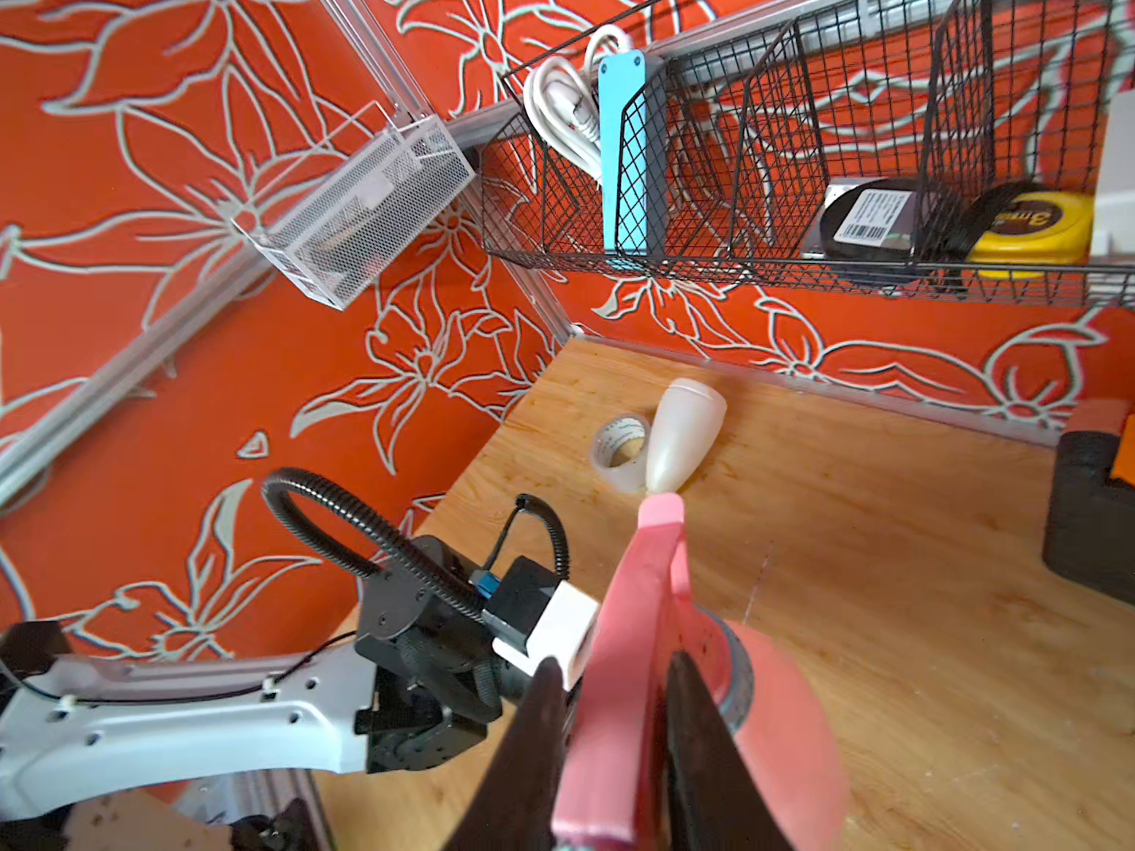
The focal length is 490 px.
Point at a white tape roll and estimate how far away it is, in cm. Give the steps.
Location: (629, 428)
Edge pixels: (616, 487), (621, 417)
Size in pixels = √((621 − 616)² + (487 − 417)²) = 70 px
Physical size ≈ 9.9 cm
Distance = focal length × physical size ÷ size in pixels = 490 × 9.9 ÷ 70 = 69.3 cm
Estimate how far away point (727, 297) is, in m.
0.645
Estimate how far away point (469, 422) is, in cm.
91.7
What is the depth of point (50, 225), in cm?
52.0
